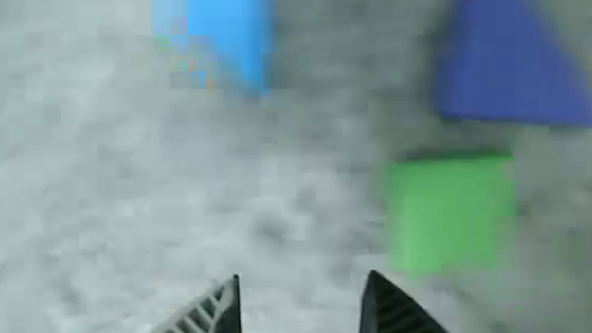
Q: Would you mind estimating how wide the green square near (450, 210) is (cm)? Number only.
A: 3.9
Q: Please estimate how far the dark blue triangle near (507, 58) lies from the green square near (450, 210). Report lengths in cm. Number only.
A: 4.4
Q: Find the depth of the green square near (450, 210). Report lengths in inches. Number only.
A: 6.0
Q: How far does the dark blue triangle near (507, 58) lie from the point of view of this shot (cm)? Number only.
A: 13.7
